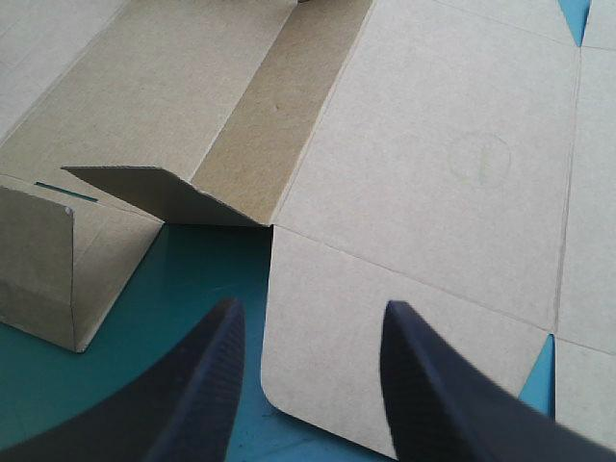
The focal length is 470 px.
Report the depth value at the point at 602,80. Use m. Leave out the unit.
0.393
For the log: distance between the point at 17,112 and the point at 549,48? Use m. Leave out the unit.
0.472
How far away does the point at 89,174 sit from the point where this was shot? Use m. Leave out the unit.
0.280
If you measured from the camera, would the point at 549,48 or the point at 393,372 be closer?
point at 393,372
